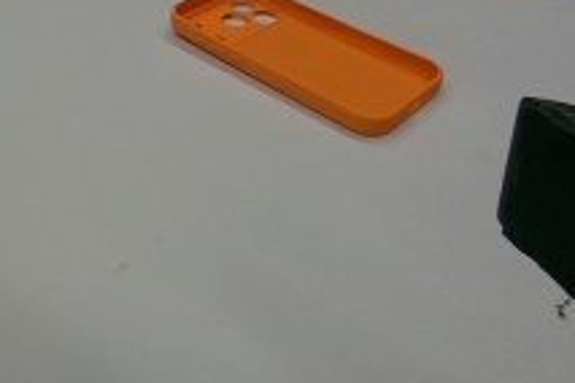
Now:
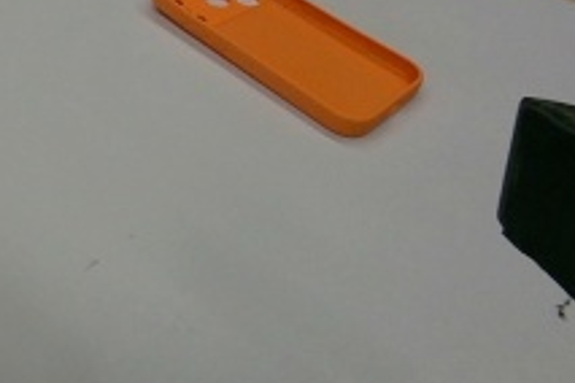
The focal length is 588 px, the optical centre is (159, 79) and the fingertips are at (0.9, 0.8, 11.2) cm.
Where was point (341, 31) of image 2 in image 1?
[358, 37]
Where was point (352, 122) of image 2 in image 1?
[372, 121]
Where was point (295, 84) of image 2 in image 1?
[313, 90]
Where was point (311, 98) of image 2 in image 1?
[330, 101]
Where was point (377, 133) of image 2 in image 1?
[400, 130]
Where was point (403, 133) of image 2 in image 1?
[426, 129]
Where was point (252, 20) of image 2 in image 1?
[270, 35]
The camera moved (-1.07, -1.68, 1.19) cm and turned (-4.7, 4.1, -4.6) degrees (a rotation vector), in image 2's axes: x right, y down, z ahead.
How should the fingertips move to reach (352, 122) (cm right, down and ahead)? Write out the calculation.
In image 1: (372, 121)
Lens distortion: small
Corrected for the turn = (372, 121) rotated by (4.7, -4.1, 4.6) degrees = (323, 87)
Disparity in y = 87 − 122 = -35 px
Pixels from centre = 87 − 79 = 8 px
Depth = (focal length × move down − pixels from centre × move ahead) / disparity = (588 × (-1.68) − 8 × 1.19) / (-35) = (-987.84 − 9.52) / (-35) = -997.36 / (-35) = 28.5 cm
Right of the camera = (x − centre x) × depth / focal length = (352 − 159) × 28.5 / 588 = 9.4 cm
Down from the camera = (y − centre y) × depth / focal length = (122 − 79) × 28.5 / 588 = 2.1 cm
Offset = (right, down, depth) − fingertips = (9.4, 2.1, 28.5) − (0.9, 0.8, 11.2) = (8.5, 1.3, 17.3) cm
Between the fingers? no
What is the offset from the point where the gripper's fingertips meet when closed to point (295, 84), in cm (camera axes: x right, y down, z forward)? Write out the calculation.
In image 1: (313, 90)
Lens distortion: small
Corrected for the turn = (313, 90) rotated by (4.7, -4.1, 4.6) degrees = (270, 52)
Disparity in y = 52 − 84 = -32 px
Pixels from centre = 52 − 79 = -27 px
Depth = (focal length × move down − pixels from centre × move ahead) / disparity = (588 × (-1.68) − (-27) × 1.19) / (-32) = (-987.84 − (-32.13)) / (-32) = -955.71 / (-32) = 29.9 cm
Right of the camera = (x − centre x) × depth / focal length = (295 − 159) × 29.9 / 588 = 6.9 cm
Down from the camera = (y − centre y) × depth / focal length = (84 − 79) × 29.9 / 588 = 0.3 cm
Offset = (right, down, depth) − fingertips = (6.9, 0.3, 29.9) − (0.9, 0.8, 11.2) = (6.0, -0.5, 18.7) cm
Between the fingers? no
